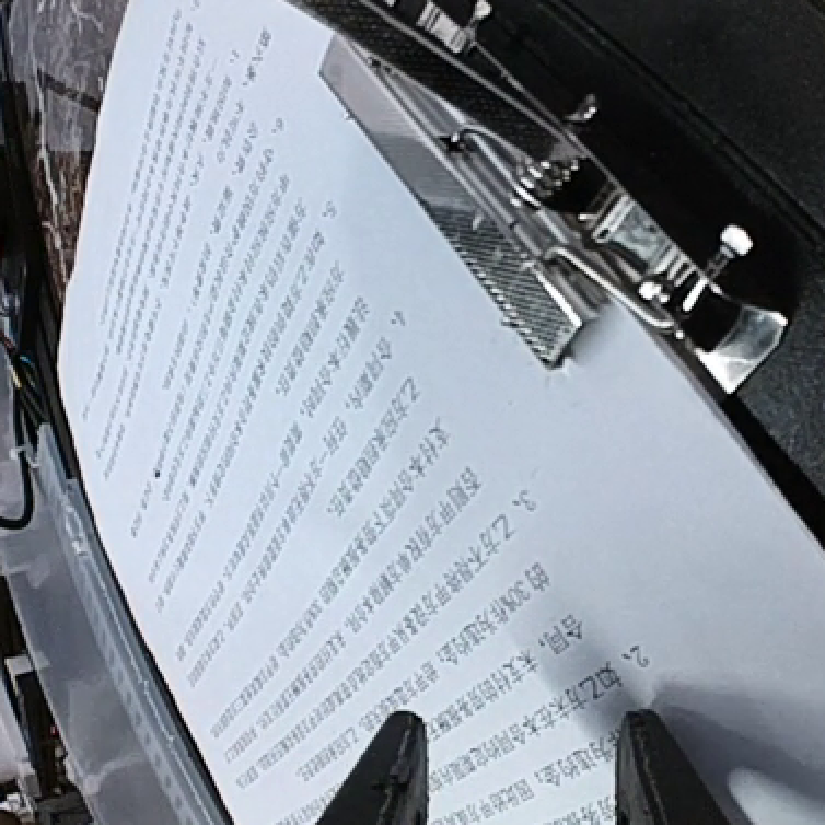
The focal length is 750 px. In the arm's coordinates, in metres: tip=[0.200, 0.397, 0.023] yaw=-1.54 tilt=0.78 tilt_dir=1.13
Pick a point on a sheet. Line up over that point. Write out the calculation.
Sheet: at (364, 515)
Going straight down, the gripper lands at: (576, 711)
Error right in the picture ≈ -0.048 m
Error up in the picture ≈ 0.020 m
Picture right, in the arm's axes = (cos(yaw), sin(yaw)) = (cos(-1.54), sin(-1.54)) = (0.031, -1.000)
Picture up, in the arm's axes = (-sin(yaw), cos(yaw)) = (1.000, 0.031)
Move = error right * picture right + error up * picture up = -0.048 * (0.031, -1.000) + 0.020 * (1.000, 0.031) = (0.019, 0.049) m
Target = tip + move = (0.200, 0.397) + (0.019, 0.049) = (0.219, 0.446) m
Distance to move = sqrt(0.019^2 + 0.049^2) = 0.053 m
Lined up to begin with (within 0.02 m)? 0.053 >= 0.02, so no
